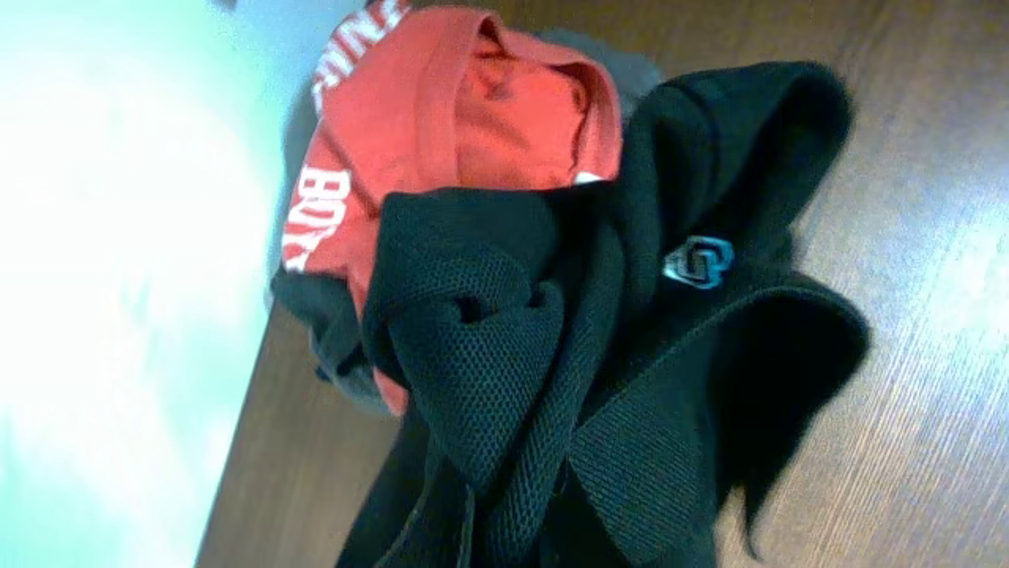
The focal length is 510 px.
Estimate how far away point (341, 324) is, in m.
0.347
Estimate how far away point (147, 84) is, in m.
0.327
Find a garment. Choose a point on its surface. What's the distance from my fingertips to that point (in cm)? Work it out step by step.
Where the fingertips would meet: pixel (498, 470), depth: about 9.5 cm
Garment: pixel (495, 117), depth: about 30.8 cm
Ahead = object depth - fingertip depth = 30.8 - 9.5 = 21.3 cm
Right of the fingertips: about -0.2 cm
Down from the fingertips: about -13.4 cm
Distance = sqrt(ahead^2 + right^2 + down^2) = sqrt(21.3^2 + (-0.2)^2 + (-13.4)^2) = 25.2 cm
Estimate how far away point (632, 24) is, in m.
0.400
